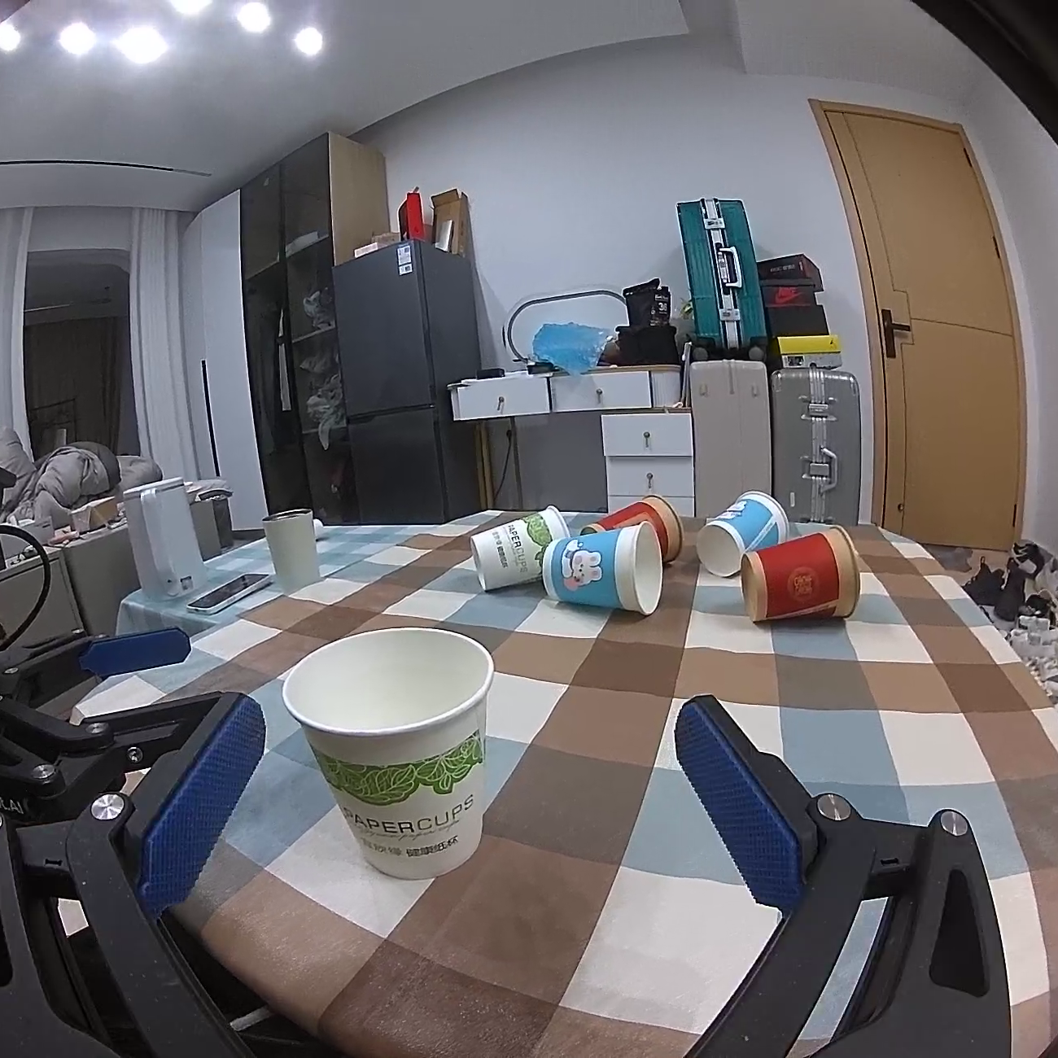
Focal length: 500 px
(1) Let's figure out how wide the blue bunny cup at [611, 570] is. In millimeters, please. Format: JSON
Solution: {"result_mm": 59}
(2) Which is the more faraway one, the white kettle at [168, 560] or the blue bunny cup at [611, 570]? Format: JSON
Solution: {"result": "white kettle"}
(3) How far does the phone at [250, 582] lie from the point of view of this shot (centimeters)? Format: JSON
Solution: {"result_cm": 87.3}
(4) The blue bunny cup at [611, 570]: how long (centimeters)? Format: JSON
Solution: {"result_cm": 10.2}
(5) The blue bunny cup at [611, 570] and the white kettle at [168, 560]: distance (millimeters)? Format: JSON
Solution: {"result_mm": 817}
